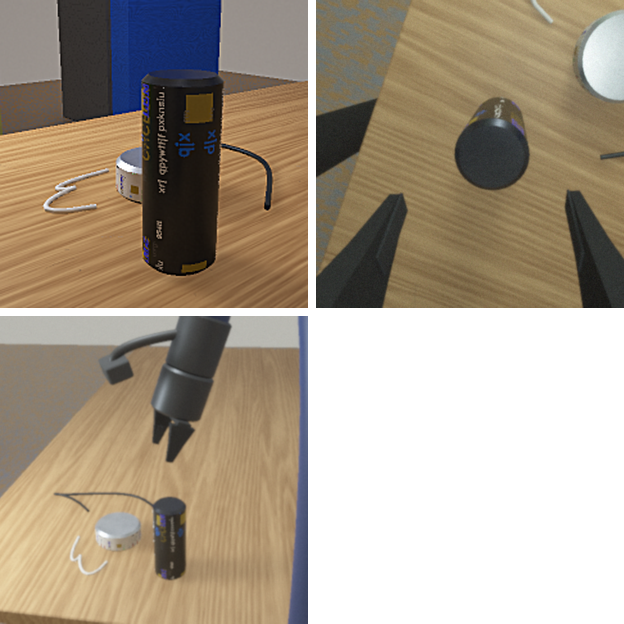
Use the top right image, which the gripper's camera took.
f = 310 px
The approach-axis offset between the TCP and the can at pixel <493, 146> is 84 mm.
